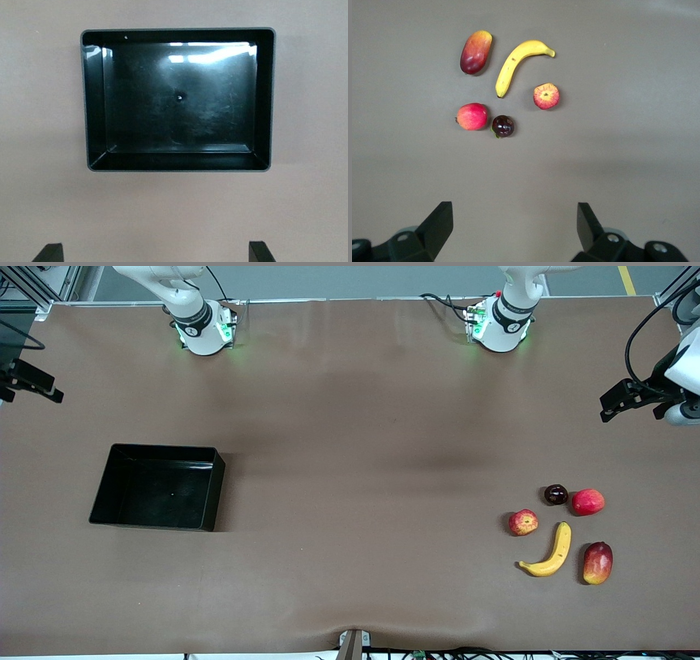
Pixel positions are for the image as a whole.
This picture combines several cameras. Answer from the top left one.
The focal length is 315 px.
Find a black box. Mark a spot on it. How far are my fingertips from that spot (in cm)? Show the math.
Where the fingertips would meet: at (156, 247), depth ~ 16.4 cm
Black box: at (98, 98), depth ~ 60.4 cm
Ahead = object depth - fingertip depth = 60.4 - 16.4 = 44.0 cm
Right of the fingertips ~ -14.1 cm
Down from the fingertips ~ -12.4 cm
Distance = sqrt(ahead**2 + right**2 + down**2) = sqrt(44.0**2 + (-14.1)**2 + (-12.4)**2) = 47.8 cm
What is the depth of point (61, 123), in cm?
64.4
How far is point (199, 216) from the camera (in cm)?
66.4
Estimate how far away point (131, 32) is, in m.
0.533
